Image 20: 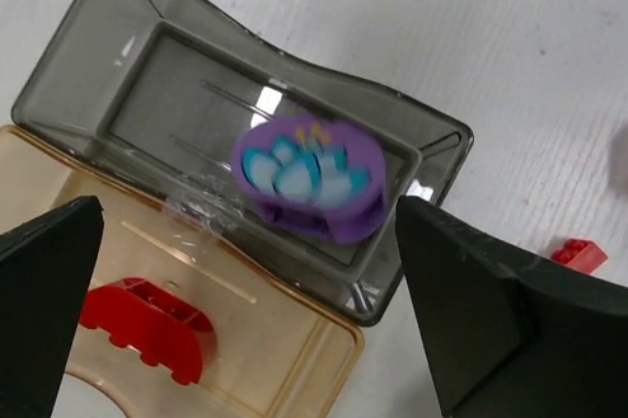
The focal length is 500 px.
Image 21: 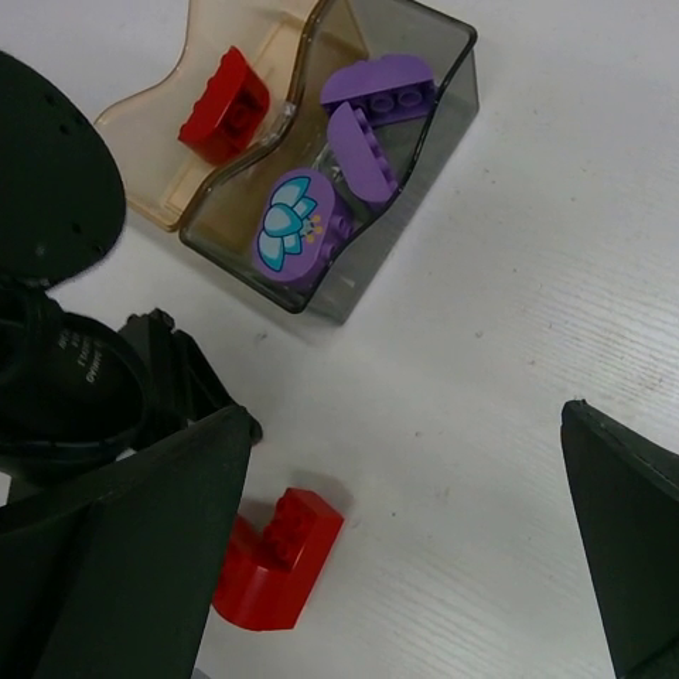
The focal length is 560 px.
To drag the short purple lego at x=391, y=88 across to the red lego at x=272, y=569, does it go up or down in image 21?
Down.
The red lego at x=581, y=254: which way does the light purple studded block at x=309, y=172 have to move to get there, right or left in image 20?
Right.
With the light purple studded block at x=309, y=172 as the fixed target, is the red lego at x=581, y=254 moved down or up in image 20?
Up.
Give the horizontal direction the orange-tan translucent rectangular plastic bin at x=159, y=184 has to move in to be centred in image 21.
Right.
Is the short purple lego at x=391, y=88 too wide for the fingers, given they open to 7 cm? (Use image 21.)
No.
